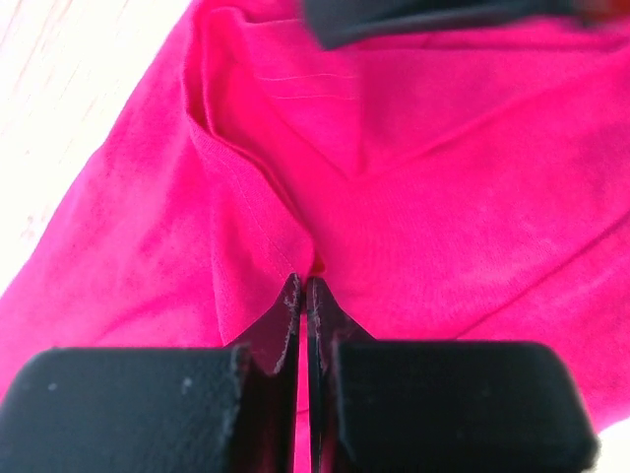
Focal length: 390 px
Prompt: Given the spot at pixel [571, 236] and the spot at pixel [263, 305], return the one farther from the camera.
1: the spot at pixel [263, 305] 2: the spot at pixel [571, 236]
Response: 1

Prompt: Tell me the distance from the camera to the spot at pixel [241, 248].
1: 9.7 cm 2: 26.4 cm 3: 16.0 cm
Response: 3

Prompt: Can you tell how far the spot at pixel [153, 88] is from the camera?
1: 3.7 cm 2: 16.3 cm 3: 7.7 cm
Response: 2

